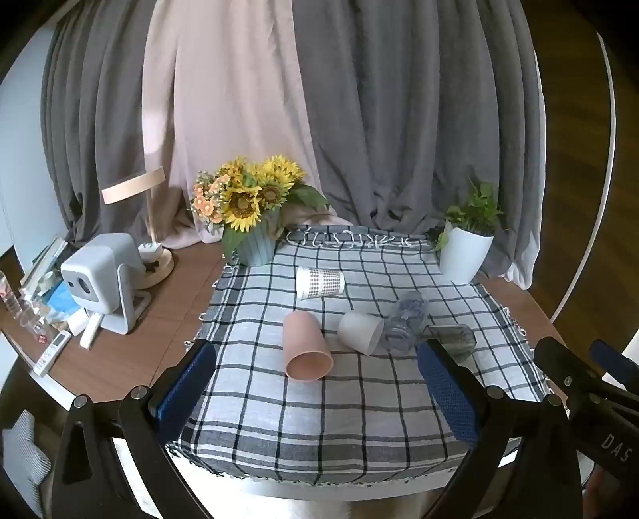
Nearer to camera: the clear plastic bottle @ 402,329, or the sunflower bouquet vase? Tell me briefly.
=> I'd say the clear plastic bottle.
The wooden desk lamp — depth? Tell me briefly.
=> It's roughly 57.9 cm from the lens.
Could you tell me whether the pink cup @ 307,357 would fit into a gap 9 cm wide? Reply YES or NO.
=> YES
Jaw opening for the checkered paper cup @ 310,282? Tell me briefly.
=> Approximately 5.7 cm.
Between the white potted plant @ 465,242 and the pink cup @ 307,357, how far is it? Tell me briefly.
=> About 44.2 cm.
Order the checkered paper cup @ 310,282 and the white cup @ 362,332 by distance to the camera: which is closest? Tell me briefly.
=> That's the white cup.
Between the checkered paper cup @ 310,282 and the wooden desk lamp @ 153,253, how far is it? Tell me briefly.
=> ~45.8 cm
